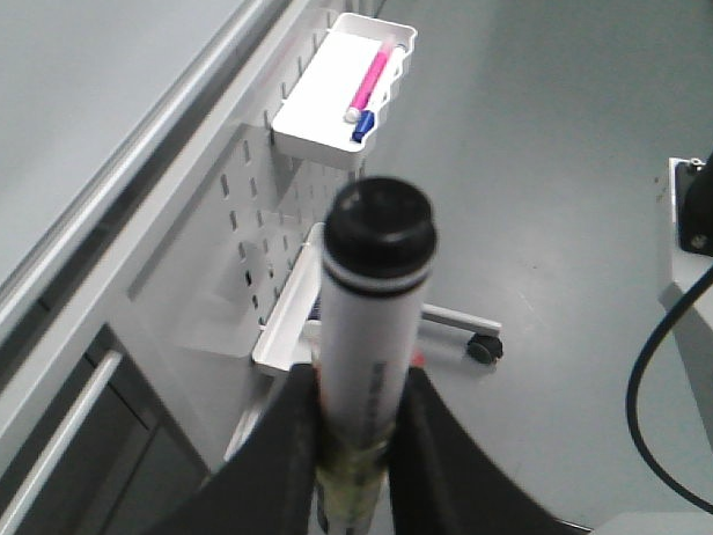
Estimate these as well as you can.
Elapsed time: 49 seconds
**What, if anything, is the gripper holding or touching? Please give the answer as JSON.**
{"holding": "cylindrical object with a black top and a pale body"}

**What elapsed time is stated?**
The stated elapsed time is 49 seconds.

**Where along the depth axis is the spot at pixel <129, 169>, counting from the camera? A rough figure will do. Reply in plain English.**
Its depth is about 30 centimeters.

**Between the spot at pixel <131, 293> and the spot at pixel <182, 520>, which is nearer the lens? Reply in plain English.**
The spot at pixel <182, 520> is closer to the camera.

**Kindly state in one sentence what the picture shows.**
The picture shows a close view of a black-topped cylindrical object at a gripper, with a perforated grey cart or frame and white trays behind it.

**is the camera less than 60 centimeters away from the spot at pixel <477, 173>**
Nope

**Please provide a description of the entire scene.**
A cylindrical object with a black top and a pale body stands out in the foreground, between the dark tips of a gripper. Behind it is a grey cart or frame with perforated panels, to which white trays are attached, the upper one containing a pink and a blue pen-like item. A grey floor fills much of the background, and a black cable curves along the right side.

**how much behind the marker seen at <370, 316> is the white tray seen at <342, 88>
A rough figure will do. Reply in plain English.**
The gap is 48 centimeters.

